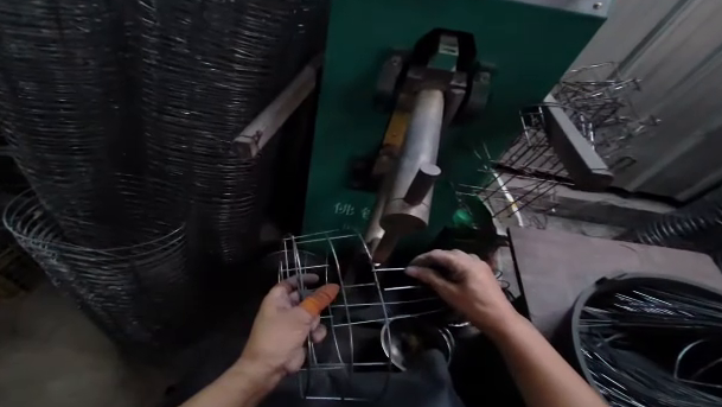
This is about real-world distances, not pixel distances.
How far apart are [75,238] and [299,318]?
2.167ft

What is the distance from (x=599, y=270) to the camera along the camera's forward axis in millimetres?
794

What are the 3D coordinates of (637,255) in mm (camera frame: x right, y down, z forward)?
(584, 146, 826)

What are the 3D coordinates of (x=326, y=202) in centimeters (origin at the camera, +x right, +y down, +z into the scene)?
(-8.4, -0.3, 88.3)

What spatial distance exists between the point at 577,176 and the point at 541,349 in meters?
0.245

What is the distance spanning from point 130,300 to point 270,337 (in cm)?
62.4

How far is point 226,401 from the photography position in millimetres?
304

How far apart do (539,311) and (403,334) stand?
44.9 cm

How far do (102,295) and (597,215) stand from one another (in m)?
1.786

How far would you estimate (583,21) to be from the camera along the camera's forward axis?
1.565 feet

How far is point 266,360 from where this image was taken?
32.4cm

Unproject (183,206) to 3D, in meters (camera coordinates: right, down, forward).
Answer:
(-0.370, 0.008, 0.764)

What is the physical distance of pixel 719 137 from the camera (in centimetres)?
132.5

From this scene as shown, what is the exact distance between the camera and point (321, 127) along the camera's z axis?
0.707 m

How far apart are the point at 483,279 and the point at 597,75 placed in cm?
105.9

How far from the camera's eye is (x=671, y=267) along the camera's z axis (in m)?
0.812

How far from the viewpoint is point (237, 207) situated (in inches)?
33.00

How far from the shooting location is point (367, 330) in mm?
971
